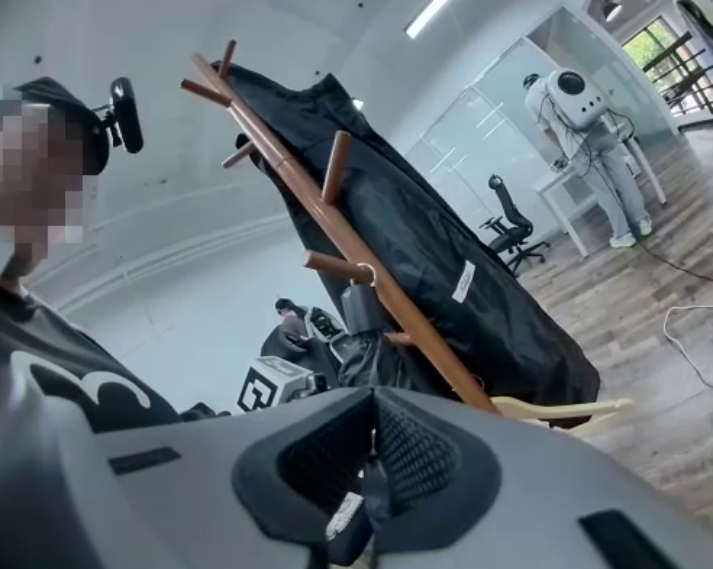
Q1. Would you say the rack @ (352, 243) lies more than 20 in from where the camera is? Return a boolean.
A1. false

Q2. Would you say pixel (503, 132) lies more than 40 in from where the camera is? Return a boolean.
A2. true

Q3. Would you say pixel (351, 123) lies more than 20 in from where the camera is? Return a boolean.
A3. false

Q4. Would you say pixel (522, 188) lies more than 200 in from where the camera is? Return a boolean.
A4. false

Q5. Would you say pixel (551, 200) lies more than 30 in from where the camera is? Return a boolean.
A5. true

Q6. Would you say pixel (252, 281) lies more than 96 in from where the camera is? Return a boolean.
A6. true

